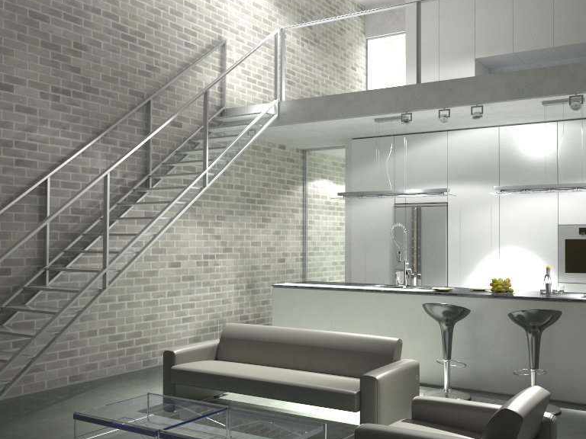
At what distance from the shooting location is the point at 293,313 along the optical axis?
8.03 metres

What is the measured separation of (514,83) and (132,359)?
17.0 ft

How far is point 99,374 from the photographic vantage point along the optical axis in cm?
729

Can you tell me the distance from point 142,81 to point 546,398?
5849mm

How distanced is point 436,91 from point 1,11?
4.57m

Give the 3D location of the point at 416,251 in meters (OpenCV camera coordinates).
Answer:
(1.67, 0.43, 9.21)

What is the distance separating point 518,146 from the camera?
858 centimetres

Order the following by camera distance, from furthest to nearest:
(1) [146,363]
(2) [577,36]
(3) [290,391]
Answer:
1. (2) [577,36]
2. (1) [146,363]
3. (3) [290,391]

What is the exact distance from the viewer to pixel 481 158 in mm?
8825

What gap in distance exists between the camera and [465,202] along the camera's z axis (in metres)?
8.91

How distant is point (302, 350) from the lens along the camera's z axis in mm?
5947

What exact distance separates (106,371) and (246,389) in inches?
102

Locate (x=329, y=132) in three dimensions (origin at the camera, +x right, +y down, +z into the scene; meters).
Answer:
(0.50, -1.19, 9.35)

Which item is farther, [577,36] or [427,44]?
[427,44]

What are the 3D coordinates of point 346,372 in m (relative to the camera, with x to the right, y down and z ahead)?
(0.44, 1.28, 5.68)

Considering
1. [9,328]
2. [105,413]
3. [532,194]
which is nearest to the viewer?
[105,413]

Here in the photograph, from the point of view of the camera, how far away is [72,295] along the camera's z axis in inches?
275

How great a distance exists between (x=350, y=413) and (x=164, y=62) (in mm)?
4757

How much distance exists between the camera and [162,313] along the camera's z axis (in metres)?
8.14

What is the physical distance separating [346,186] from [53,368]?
15.9 feet

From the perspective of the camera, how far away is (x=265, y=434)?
4.37 m

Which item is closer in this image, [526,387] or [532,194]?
[526,387]

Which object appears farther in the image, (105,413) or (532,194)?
(532,194)
